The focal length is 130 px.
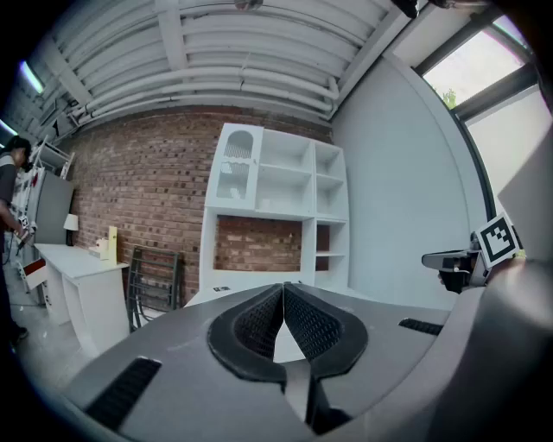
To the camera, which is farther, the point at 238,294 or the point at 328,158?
the point at 328,158

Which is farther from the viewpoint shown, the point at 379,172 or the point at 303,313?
the point at 379,172

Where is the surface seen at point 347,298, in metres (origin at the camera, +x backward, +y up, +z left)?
(-0.075, -0.053, -0.045)

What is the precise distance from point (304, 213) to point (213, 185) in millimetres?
607

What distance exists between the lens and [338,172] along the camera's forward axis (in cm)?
105.8

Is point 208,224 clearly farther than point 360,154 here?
No

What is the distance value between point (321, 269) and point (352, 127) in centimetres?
150.4

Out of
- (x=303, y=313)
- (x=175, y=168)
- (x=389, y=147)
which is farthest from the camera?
(x=175, y=168)

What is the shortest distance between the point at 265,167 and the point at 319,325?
0.918m

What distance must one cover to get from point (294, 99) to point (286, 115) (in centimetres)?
27.7

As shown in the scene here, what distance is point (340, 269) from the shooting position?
36.50 inches

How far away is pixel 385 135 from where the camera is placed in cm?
76.2

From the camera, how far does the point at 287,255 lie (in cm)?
111.6

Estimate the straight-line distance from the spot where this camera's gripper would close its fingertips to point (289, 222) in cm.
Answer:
105.1

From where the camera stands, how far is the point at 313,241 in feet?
2.844

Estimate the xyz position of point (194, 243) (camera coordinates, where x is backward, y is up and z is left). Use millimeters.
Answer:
(-952, -186, 704)

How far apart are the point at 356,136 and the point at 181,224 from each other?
5.984 ft

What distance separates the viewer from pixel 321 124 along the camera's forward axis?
4.768ft

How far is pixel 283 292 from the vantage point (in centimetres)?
10.2

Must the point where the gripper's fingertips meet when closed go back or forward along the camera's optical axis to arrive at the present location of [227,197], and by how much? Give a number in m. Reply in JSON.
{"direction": "forward", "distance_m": 0.645}

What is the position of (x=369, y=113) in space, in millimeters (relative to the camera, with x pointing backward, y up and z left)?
(-881, 1006, -830)

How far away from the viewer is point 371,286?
83.6cm

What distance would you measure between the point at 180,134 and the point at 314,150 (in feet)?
4.443

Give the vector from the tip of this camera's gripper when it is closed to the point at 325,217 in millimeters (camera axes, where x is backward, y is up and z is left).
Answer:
(-781, 76, -304)

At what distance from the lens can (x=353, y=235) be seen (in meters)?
1.095

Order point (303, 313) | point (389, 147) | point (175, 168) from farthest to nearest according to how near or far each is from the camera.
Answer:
1. point (175, 168)
2. point (389, 147)
3. point (303, 313)

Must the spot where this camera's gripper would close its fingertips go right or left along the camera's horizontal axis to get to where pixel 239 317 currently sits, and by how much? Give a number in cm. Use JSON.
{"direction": "left", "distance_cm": 3.0}
